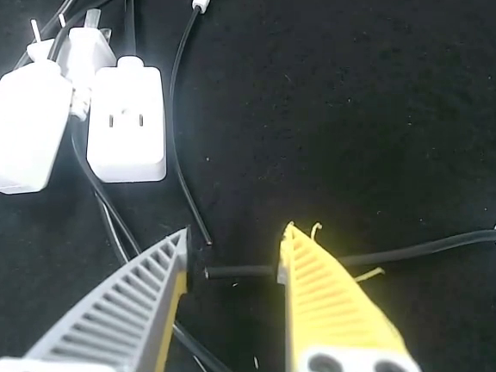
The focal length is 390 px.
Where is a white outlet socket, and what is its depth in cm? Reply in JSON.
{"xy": [128, 116], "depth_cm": 16.4}
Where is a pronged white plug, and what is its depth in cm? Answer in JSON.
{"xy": [18, 130], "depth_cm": 15.3}
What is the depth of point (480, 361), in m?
0.159
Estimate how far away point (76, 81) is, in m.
0.171
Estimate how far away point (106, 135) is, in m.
0.160
